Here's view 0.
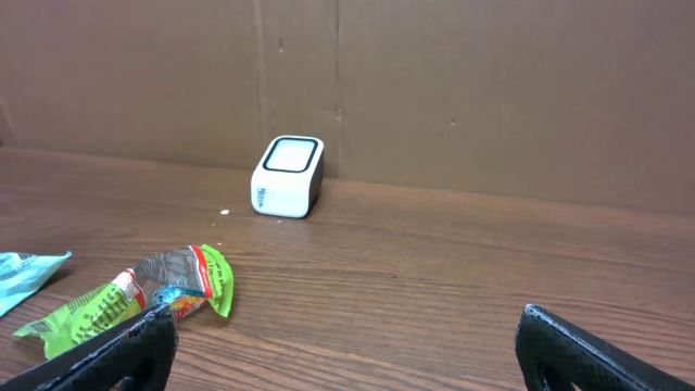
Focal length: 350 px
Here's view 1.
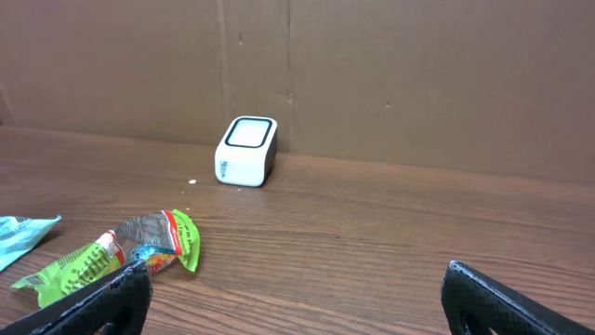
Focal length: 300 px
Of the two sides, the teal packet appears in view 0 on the left.
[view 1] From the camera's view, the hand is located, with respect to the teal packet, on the right.
